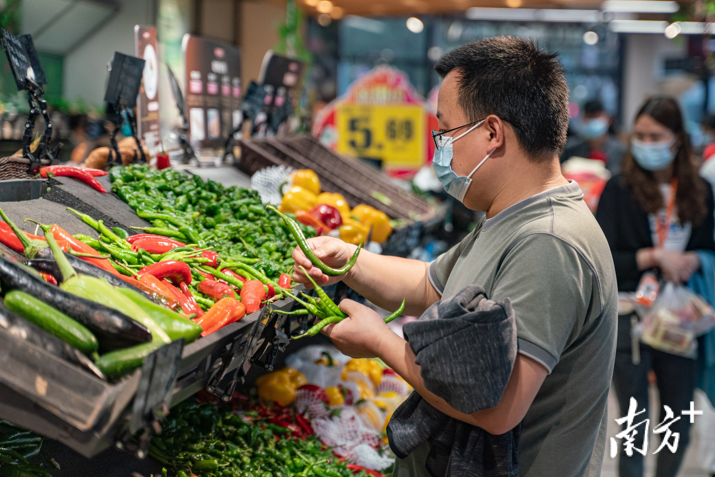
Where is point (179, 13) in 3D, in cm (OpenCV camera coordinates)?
(-273, -344, 959)

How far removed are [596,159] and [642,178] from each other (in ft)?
15.1

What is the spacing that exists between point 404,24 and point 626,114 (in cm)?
708

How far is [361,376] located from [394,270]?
55.7 inches

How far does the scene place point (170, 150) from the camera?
3612 mm

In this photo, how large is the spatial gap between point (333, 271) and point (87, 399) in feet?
3.23

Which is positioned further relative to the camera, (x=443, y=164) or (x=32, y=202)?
(x=32, y=202)

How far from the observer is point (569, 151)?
23.8 feet

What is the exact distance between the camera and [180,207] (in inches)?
103

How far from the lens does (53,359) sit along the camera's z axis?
3.65 ft

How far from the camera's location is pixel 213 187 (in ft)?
9.49

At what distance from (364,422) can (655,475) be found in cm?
179

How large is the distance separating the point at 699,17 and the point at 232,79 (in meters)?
9.80

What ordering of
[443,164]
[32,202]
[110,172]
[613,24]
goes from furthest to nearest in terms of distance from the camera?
1. [613,24]
2. [110,172]
3. [32,202]
4. [443,164]

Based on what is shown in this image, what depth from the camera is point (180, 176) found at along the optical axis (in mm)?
2860

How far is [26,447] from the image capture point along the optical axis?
1.91 m

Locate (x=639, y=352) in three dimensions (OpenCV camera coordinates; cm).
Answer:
(153, 62, 340)

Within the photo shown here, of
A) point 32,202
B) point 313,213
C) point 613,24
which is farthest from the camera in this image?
point 613,24

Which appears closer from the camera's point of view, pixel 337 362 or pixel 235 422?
pixel 235 422

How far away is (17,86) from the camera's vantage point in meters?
2.37

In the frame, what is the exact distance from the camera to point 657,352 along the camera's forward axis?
339 cm

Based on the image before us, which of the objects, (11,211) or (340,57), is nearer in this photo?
(11,211)

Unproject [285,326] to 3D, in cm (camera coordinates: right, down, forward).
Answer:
(-23, 27, 196)
